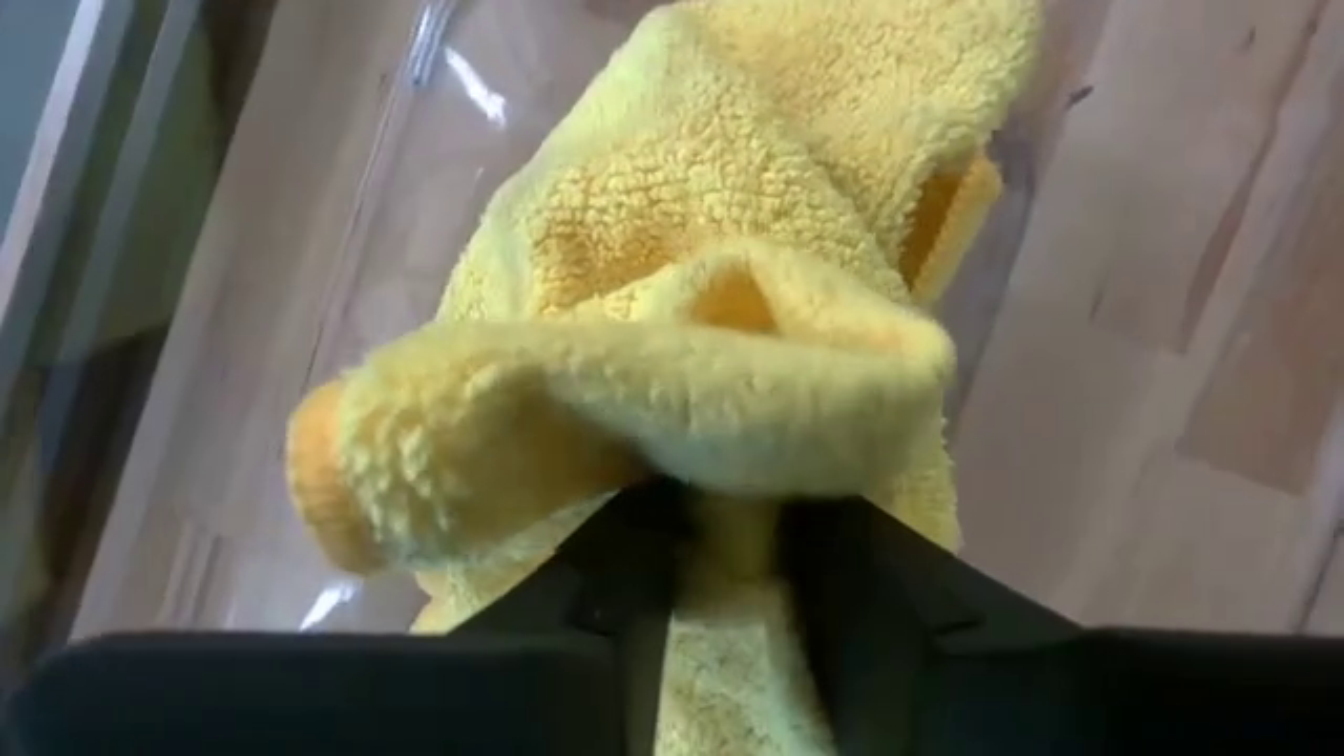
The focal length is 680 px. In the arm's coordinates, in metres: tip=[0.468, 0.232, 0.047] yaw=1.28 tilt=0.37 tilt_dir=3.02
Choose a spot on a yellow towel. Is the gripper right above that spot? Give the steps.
Yellow towel: at (683, 332)
Going straight down, the gripper lands at: (739, 502)
Gap right in the picture ≈ -0.007 m
Gap up in the picture ≈ 0.024 m
Picture right, in the arm's axes = (cos(yaw), sin(yaw)) = (cos(1.28), sin(1.28)) = (0.287, 0.958)
Picture up, in the arm's axes = (-sin(yaw), cos(yaw)) = (-0.958, 0.287)
Move = gap right * picture right + gap up * picture up = -0.007 * (0.287, 0.958) + 0.024 * (-0.958, 0.287) = (-0.025, 0.000) m
Goal = tip + move = (0.468, 0.232) + (-0.025, 0.000) = (0.443, 0.232) m
Length of the move = sqrt((-0.025)^2 + 0.000^2) = 0.025 m
Lined up (within 0.02 m)? 0.025 >= 0.02, so no
